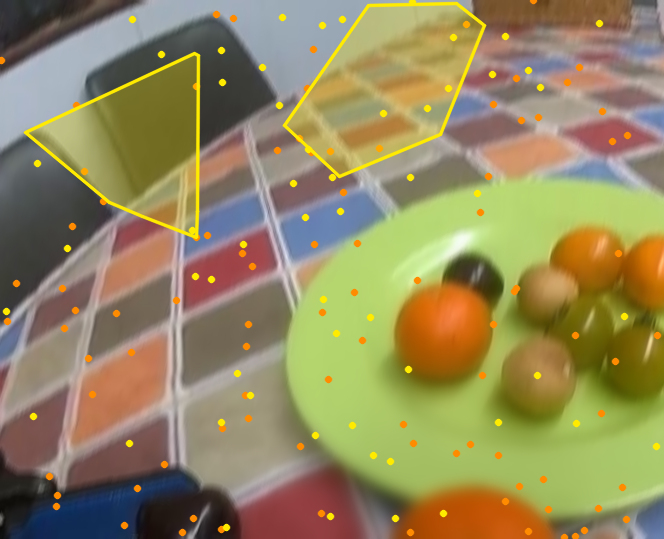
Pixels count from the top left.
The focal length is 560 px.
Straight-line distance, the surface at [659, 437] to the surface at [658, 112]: 37.2 centimeters.
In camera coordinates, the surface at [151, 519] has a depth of 12.8 centimeters.
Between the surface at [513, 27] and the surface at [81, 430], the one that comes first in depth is the surface at [81, 430].
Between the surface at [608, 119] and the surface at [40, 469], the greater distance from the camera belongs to the surface at [608, 119].
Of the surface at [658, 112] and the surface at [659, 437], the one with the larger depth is the surface at [658, 112].
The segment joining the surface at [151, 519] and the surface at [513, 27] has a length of 89.2 centimeters.
